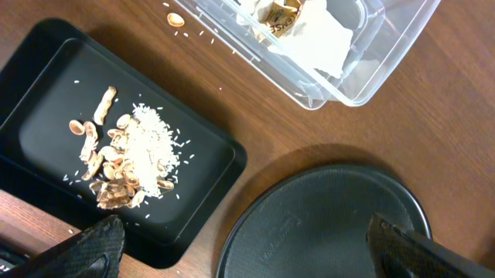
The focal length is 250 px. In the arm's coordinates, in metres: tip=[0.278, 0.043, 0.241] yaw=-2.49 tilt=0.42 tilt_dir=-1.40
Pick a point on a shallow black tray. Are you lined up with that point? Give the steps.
Shallow black tray: pixel (59, 58)
Spot straight below the gripper: (210, 148)
Gap right in the image ≈ -0.178 m
Gap up in the image ≈ 0.110 m
Image right, in the arm's axes = (cos(yaw), sin(yaw)) = (cos(-2.49), sin(-2.49)) = (-0.795, -0.606)
Image up, in the arm's axes = (-sin(yaw), cos(yaw)) = (0.606, -0.795)
Move = gap right × image right + gap up × image up = -0.178 × (-0.795, -0.606) + 0.110 × (0.606, -0.795) = (0.208, 0.020) m
New position = tip + move = (0.278, 0.043) + (0.208, 0.020) = (0.486, 0.063) m
Distance to move = √(0.208² + 0.020²) = 0.209 m
Lined up (within 0.02 m)? 0.209 ≥ 0.02, so no
